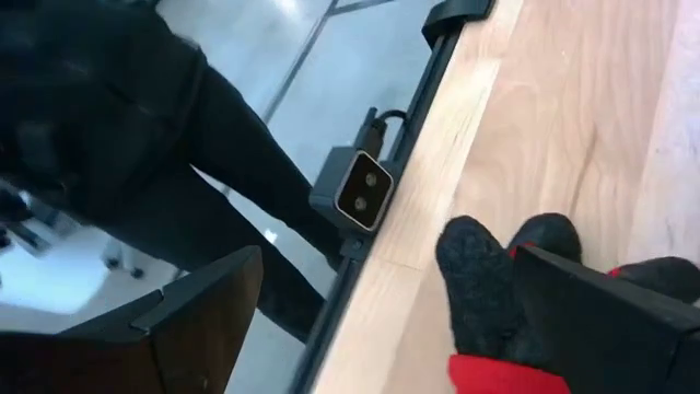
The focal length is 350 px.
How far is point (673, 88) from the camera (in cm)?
18.5
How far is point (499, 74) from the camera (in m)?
0.253
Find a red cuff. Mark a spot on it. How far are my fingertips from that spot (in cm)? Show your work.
Where the fingertips would meet: at (386, 261), depth ≈ 10.9 cm
Red cuff: at (482, 375), depth ≈ 12.9 cm
Ahead = object depth - fingertip depth = 12.9 - 10.9 = 2.0 cm
Right of the fingertips ≈ 3.7 cm
Down from the fingertips ≈ 4.5 cm
Straight-line distance = √(ahead² + right² + down²) = √(2.0² + 3.7² + 4.5²) = 6.2 cm
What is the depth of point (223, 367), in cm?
8.6
